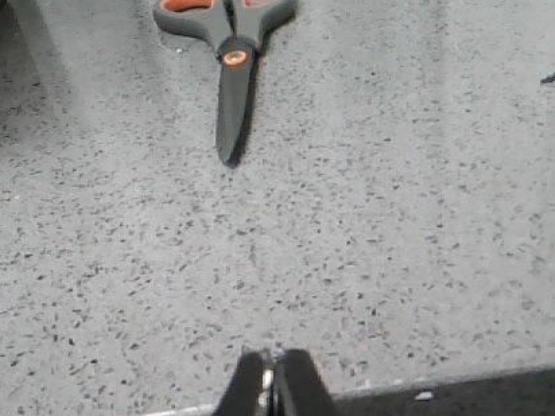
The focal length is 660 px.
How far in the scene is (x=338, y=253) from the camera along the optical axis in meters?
0.207

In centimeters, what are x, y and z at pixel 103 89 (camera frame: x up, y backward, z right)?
(5.9, -33.1, -8.7)

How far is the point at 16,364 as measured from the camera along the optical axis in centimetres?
18.9

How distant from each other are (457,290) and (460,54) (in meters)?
0.152

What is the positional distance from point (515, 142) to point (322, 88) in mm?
92

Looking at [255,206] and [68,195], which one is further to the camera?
[68,195]

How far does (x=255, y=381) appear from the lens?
9.9 cm

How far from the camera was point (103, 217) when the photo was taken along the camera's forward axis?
0.242 metres

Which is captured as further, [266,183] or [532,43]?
[532,43]

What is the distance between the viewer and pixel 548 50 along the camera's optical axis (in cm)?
29.4

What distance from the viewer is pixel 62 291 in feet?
0.694

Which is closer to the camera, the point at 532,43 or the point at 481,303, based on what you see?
the point at 481,303

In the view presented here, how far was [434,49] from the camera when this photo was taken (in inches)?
12.29

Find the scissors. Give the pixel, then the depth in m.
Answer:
(229,31), 0.342 m

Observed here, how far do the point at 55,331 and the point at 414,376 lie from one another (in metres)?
0.106

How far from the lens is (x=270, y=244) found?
21.6cm

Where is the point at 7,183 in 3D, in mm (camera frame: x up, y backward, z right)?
(10, -270, -111)

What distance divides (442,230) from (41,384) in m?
0.127
